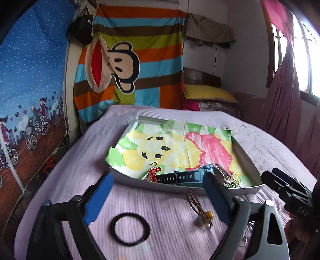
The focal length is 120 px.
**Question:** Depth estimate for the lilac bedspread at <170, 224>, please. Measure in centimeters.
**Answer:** 15.3 cm.

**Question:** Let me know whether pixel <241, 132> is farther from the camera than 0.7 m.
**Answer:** No.

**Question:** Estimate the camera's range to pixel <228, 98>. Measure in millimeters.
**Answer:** 1165 mm.

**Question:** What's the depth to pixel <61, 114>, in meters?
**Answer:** 0.823 m.

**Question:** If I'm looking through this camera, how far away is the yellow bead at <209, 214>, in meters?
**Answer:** 0.155 m.

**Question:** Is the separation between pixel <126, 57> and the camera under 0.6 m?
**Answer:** No.

